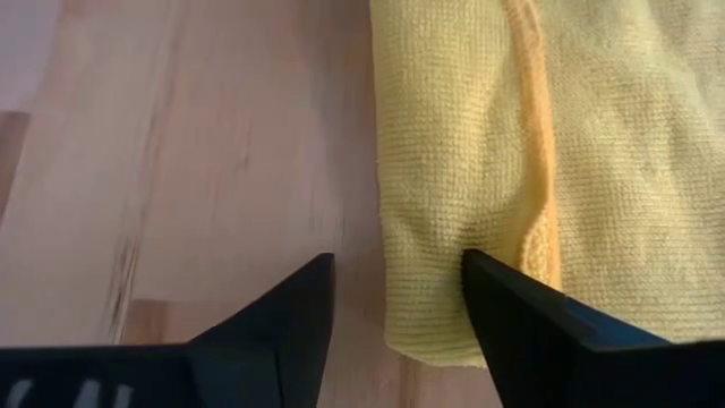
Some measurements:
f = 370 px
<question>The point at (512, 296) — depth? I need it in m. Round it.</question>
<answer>0.08 m</answer>
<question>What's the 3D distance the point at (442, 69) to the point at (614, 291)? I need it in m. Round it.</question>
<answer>0.08 m</answer>
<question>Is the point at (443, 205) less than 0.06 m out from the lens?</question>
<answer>no</answer>
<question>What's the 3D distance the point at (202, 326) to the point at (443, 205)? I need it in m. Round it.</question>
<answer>0.08 m</answer>
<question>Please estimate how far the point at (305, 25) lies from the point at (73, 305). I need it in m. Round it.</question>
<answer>0.11 m</answer>
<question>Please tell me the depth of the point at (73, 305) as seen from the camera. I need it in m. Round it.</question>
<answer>0.10 m</answer>
